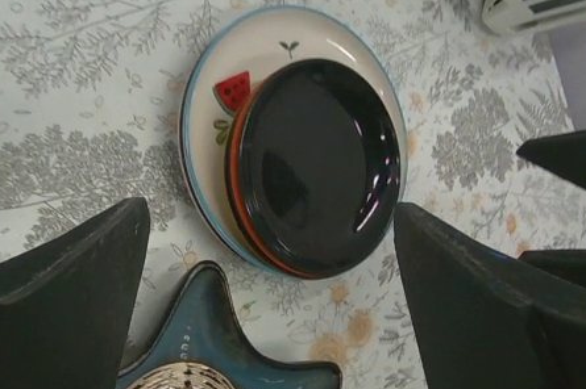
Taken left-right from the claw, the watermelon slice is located 3.1 cm left.
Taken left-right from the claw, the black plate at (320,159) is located 3.4 cm right.
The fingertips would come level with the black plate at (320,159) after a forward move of 15.2 cm.
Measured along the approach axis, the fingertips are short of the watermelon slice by 18.0 cm.
